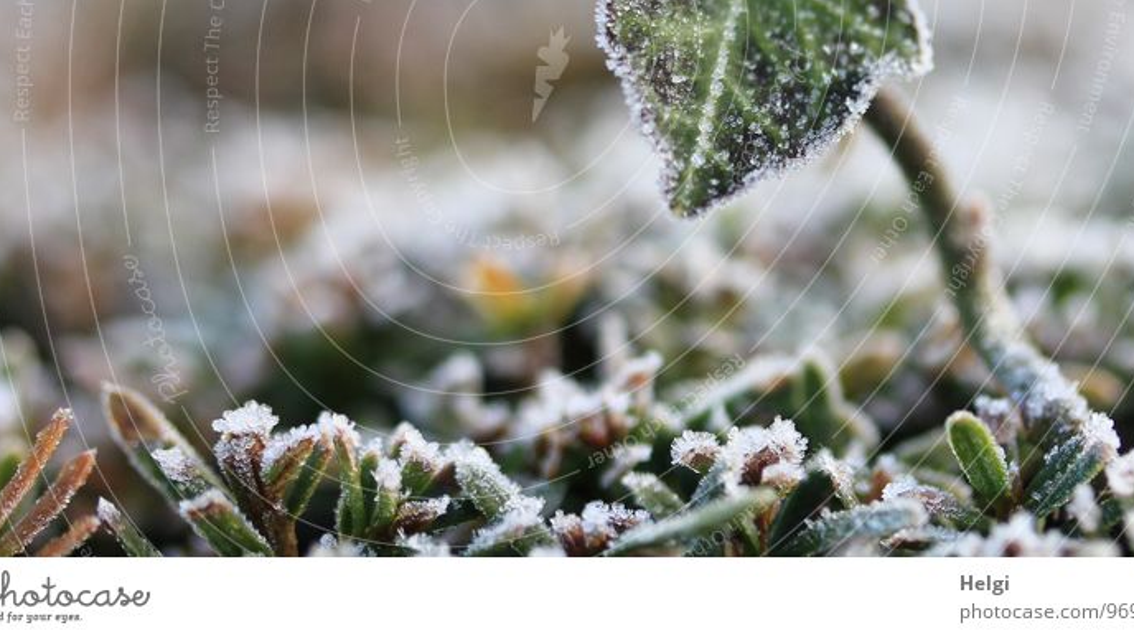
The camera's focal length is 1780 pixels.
How far does the plant stem at pixel (x=974, y=274) lie from the point of view of this shot, in cm? Format: JSON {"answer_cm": 16.5}
Which is more close to camera, the spot at (x=976, y=309) or the spot at (x=368, y=276)? Format: JSON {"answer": "spot at (x=976, y=309)"}
Can you estimate how far the plant stem at pixel (x=974, y=274) is from the spot at (x=976, y=309), in cm? Format: JSON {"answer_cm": 0.4}
Is the spot at (x=1022, y=455) in excess of 23 centimeters from the lens? Format: JSON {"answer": false}
For this image, determine the depth of the spot at (x=663, y=30). Measure in cm. Format: JSON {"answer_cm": 15.0}
